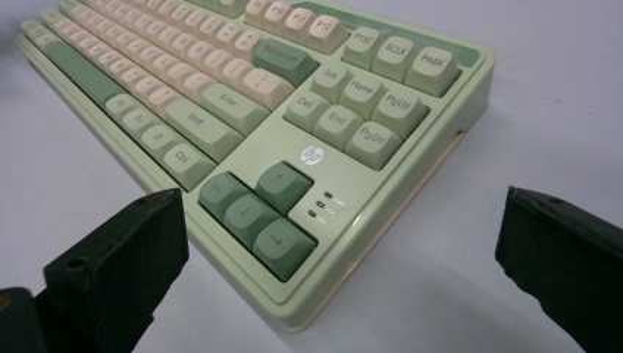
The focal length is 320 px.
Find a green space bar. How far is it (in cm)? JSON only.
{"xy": [90, 78], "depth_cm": 21.0}
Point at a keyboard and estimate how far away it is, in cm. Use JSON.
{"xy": [293, 109], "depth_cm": 15.1}
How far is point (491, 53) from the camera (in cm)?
14.8
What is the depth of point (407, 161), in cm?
13.0
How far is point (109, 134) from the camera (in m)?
0.180
